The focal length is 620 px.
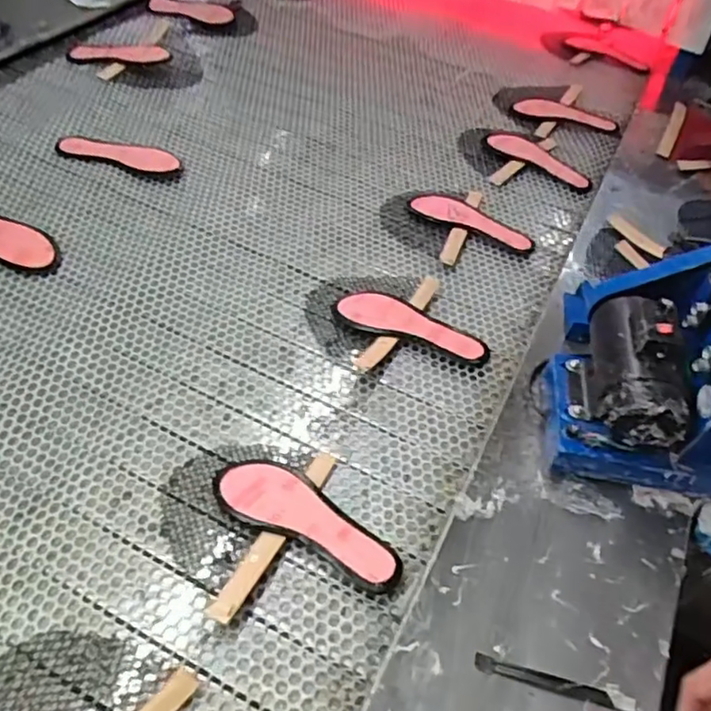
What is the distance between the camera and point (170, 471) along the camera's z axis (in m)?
0.74

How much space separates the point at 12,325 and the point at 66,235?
0.19 metres

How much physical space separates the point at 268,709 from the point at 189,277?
585 millimetres

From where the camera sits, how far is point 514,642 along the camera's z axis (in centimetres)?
61.3

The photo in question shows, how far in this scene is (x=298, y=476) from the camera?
730 mm

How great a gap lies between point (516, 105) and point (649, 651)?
109.1cm

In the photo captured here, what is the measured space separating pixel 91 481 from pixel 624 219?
918 millimetres

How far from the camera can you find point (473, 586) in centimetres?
64.6

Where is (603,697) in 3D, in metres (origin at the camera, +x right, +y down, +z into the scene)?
(0.235, 0.323, 0.586)

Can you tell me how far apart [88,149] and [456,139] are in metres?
0.69

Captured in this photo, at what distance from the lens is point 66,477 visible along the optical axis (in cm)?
72.7

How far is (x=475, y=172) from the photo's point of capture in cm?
113.3

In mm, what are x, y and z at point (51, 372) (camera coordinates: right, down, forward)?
(-389, 22, 812)

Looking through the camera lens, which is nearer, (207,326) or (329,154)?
(207,326)

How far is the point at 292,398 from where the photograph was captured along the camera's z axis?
0.82 meters

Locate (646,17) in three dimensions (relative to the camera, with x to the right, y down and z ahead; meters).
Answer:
(0.635, -0.739, 1.304)

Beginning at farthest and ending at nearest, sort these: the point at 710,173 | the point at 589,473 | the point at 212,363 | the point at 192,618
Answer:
the point at 710,173, the point at 212,363, the point at 589,473, the point at 192,618

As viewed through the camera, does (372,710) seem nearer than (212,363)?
Yes

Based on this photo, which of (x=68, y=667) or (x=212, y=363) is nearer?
(x=68, y=667)

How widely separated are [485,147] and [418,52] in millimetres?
420

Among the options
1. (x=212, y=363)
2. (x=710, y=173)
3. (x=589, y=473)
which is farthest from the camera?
(x=710, y=173)

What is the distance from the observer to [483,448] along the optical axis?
74.9 centimetres

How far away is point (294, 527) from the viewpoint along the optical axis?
2.244 feet
